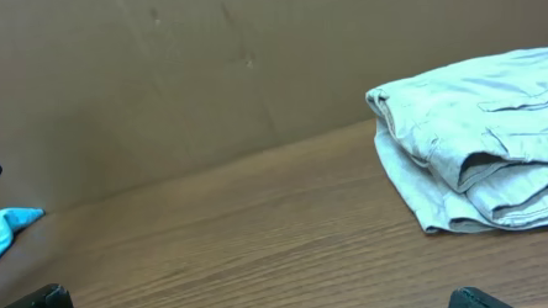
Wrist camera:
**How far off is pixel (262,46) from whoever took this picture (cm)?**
59 cm

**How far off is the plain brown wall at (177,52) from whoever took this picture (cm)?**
60 cm

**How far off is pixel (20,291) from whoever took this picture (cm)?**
53 cm

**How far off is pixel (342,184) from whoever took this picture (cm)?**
49 cm

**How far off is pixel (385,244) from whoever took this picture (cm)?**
37 cm

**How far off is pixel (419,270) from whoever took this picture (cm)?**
33 cm

